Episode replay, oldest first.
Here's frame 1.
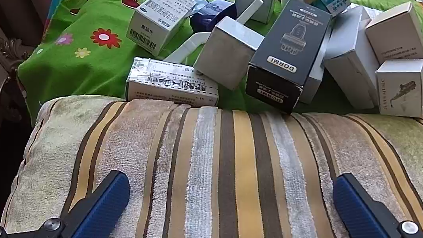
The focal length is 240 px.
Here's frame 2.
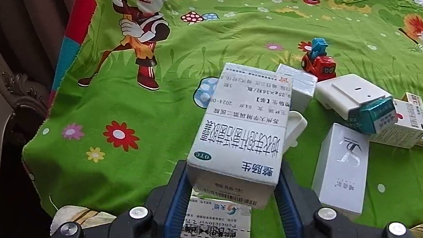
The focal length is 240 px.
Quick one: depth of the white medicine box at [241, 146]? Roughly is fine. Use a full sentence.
The white medicine box at [241, 146] sits 11 centimeters from the camera.
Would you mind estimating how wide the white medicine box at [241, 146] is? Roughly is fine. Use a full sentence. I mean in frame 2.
The breadth of the white medicine box at [241, 146] is about 4 centimeters.
